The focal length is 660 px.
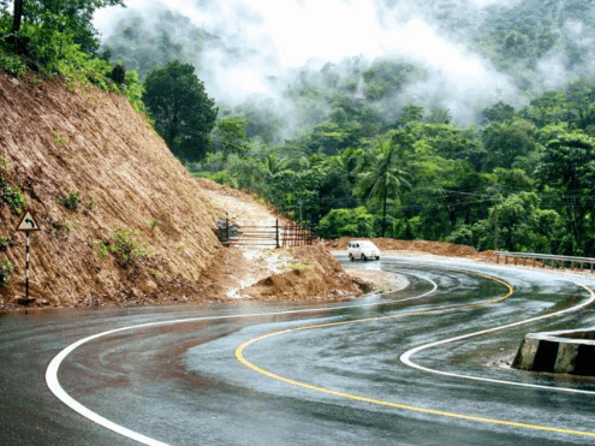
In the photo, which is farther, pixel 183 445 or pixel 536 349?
pixel 536 349

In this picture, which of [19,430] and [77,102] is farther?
[77,102]

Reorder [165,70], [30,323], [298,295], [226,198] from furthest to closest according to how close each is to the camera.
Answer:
1. [165,70]
2. [226,198]
3. [298,295]
4. [30,323]

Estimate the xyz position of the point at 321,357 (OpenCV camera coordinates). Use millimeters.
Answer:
(429, 2372, 11676)

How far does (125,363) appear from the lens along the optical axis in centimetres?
1061

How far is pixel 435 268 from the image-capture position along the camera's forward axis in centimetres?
4555

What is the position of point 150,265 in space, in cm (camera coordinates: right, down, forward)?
(-520, 150, 2415)

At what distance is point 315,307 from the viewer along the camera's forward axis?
2228 centimetres

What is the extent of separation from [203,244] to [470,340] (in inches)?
650

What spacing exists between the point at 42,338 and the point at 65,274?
319 inches

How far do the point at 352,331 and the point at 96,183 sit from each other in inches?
554

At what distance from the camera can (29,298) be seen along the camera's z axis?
19.1 metres

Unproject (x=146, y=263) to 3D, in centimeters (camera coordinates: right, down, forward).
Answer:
(-534, 145, 2402)

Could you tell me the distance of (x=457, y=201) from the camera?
76.3 metres

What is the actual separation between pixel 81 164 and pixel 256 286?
26.8 ft

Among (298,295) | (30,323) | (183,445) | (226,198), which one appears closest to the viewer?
(183,445)

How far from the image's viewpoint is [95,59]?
36.3 m

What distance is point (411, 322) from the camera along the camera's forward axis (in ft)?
58.3

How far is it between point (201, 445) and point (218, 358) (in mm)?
5516

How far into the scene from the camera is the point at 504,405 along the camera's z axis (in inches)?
290

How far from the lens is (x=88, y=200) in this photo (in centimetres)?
2453

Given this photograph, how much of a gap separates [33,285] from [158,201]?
369 inches

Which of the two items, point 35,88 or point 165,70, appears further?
point 165,70
